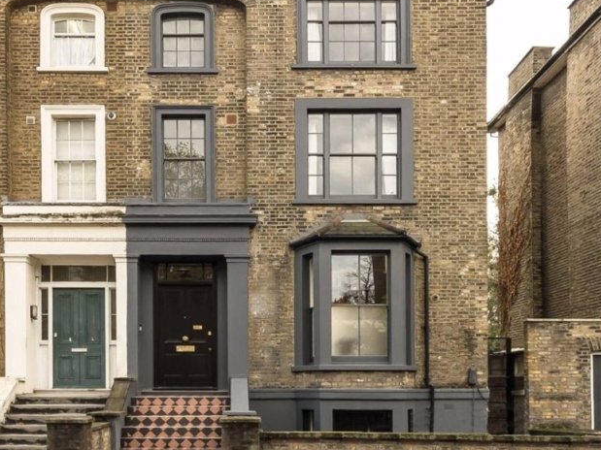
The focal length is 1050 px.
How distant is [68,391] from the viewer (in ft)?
66.8

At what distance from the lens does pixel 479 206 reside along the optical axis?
67.5ft

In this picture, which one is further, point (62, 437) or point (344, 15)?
point (344, 15)

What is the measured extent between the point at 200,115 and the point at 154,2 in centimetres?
244

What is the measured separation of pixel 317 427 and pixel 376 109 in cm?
622

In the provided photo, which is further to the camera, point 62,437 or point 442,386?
point 442,386

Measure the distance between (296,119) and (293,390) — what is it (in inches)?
206

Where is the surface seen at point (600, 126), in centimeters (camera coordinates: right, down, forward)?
(659, -217, 2326)

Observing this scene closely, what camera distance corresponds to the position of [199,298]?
2093 centimetres

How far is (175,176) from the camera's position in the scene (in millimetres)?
20704

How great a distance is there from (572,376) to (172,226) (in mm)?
8288

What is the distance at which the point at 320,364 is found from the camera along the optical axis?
1974 cm

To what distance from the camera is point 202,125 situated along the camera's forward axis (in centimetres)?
2086

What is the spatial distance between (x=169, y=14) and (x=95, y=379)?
745 centimetres

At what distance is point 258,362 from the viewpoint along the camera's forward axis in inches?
797

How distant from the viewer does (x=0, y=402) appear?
18545 millimetres

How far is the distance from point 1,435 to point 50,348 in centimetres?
300

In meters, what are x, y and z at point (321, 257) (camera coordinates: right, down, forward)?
(0.40, 0.61, 19.86)

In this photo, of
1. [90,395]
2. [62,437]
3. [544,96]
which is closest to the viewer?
[62,437]

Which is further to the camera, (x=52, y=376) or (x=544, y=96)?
(x=544, y=96)

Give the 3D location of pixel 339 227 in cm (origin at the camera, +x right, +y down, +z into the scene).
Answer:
(74, 5, 2008)

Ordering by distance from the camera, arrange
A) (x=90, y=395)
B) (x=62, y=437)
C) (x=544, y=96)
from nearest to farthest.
(x=62, y=437) < (x=90, y=395) < (x=544, y=96)

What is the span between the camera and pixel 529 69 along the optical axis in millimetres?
29716
